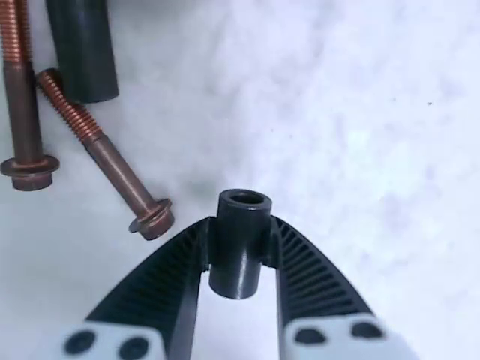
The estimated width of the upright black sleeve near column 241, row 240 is 2.2cm.
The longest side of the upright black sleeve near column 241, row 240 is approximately 3.9cm.
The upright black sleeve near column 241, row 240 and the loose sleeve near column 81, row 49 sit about 7.9cm from each other.
